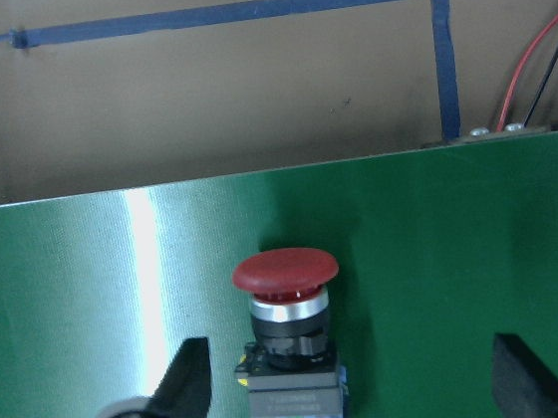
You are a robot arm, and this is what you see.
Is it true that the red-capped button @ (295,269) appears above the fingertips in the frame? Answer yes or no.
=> Yes.
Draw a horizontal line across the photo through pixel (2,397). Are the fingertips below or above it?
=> In the photo, the fingertips are above pixel (2,397).
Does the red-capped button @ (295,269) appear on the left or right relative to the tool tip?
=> For the red-capped button @ (295,269), it's left.
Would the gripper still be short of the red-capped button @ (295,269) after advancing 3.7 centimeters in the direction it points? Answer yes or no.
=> no
